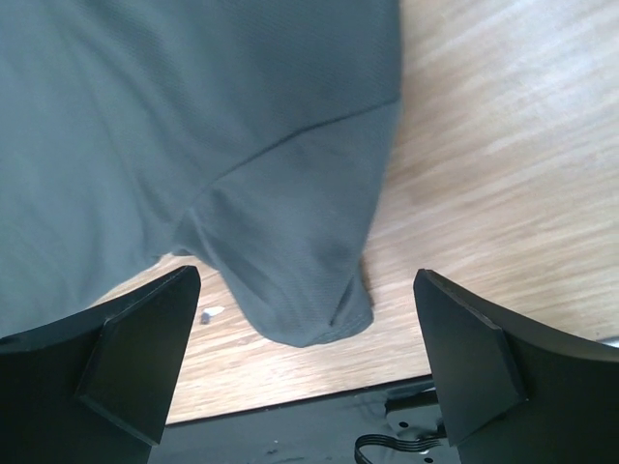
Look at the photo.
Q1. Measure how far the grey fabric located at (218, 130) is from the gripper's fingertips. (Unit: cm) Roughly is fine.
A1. 8

